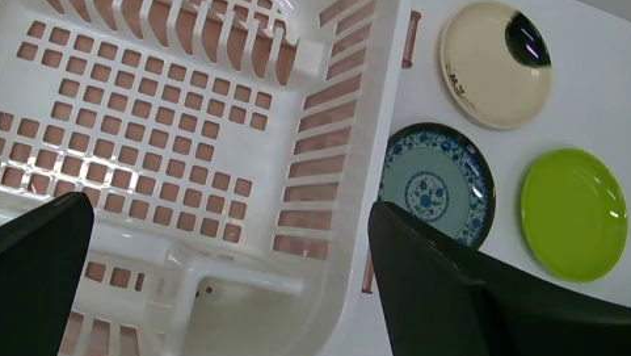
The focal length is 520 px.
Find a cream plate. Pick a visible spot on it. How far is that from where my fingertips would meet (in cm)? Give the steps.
Where the fingertips would meet: pixel (226, 206), depth ≈ 14.9 cm
Cream plate: pixel (493, 53), depth ≈ 59.8 cm
Ahead = object depth - fingertip depth = 59.8 - 14.9 = 44.9 cm
Right of the fingertips ≈ 29.3 cm
Down from the fingertips ≈ -12.8 cm
Straight-line distance = √(ahead² + right² + down²) = √(44.9² + 29.3² + (-12.8)²) = 55.1 cm
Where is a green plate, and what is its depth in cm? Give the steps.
Pixel: (572, 200)
Edge pixels: (574, 149), (574, 280)
Size in pixels = 280 - 149 = 131 px
Real size ≈ 15.0 cm
Depth = focal length × real size / size in pixels = 520 × 15.0 / 131 = 59.5 cm
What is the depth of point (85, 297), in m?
0.431
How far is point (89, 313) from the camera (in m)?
0.420
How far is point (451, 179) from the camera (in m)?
0.556
